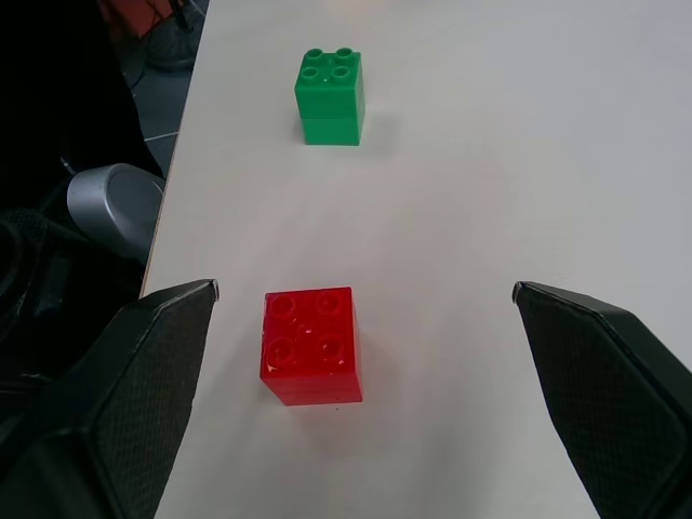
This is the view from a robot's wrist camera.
the red cube at (x=309, y=343) aperture needed (centimeters): 3.0
distance from the green cube at (x=330, y=94) to the red cube at (x=309, y=343) (centimeters): 13.1
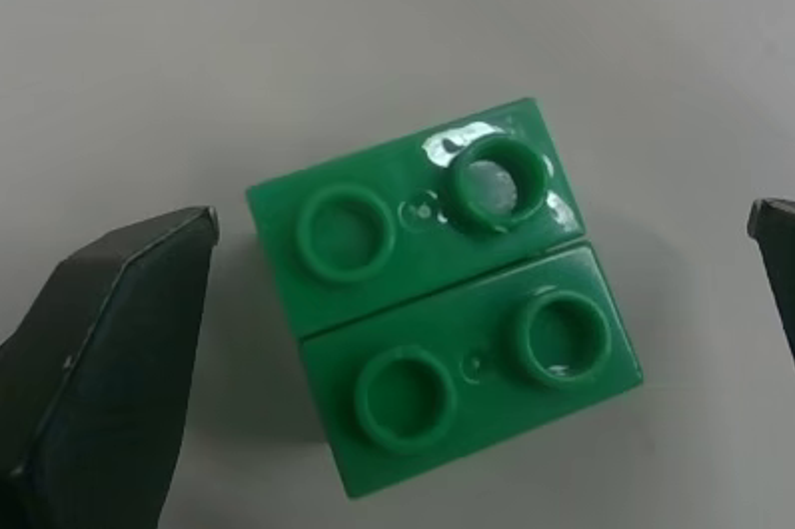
the bumpy green brick aperture needed (centimeters): 1.9
